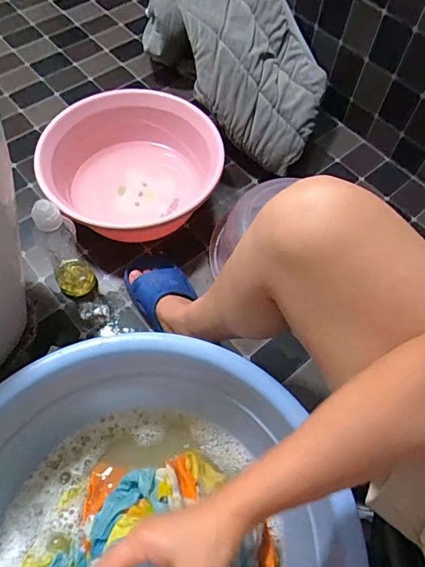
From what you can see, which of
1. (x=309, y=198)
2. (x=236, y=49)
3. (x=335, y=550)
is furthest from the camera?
(x=236, y=49)

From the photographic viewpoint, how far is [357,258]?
1.218 ft

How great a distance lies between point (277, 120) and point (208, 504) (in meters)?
0.81

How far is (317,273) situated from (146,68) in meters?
0.99

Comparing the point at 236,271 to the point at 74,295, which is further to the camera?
the point at 74,295

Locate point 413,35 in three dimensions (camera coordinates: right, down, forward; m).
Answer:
(0.393, -0.484, 0.851)

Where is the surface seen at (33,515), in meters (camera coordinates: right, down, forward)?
(-0.250, 0.324, 0.607)

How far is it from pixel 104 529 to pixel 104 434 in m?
0.14

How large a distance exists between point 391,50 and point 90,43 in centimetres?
82.4

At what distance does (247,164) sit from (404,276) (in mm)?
689

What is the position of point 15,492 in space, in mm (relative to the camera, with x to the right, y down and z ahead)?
(-279, 296, 617)

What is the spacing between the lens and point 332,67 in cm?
103.2

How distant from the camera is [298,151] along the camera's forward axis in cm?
92.4

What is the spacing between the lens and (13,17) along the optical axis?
1.23 metres

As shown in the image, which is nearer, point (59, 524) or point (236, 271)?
point (236, 271)

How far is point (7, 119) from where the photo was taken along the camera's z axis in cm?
109.6

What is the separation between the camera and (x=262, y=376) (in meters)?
0.56

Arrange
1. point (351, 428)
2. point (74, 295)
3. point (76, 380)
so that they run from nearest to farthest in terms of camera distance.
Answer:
point (351, 428) < point (76, 380) < point (74, 295)

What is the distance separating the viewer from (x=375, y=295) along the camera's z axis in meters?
0.38

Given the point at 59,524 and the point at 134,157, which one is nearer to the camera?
the point at 59,524

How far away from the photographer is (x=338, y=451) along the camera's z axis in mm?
344

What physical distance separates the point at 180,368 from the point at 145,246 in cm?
35.2

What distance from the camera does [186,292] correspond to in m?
0.78
